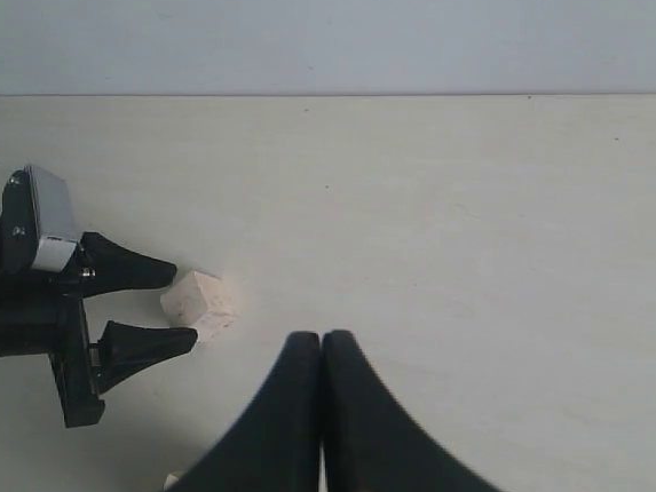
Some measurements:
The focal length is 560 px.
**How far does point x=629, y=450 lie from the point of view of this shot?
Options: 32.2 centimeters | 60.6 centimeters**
32.2 centimeters

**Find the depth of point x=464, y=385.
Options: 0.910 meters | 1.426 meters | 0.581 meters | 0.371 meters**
0.371 meters

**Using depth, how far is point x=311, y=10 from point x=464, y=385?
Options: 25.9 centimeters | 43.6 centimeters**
25.9 centimeters

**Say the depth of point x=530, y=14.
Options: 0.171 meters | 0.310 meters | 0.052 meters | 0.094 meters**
0.310 meters

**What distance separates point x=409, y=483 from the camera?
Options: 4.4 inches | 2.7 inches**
2.7 inches

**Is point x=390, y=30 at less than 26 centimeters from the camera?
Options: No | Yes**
No

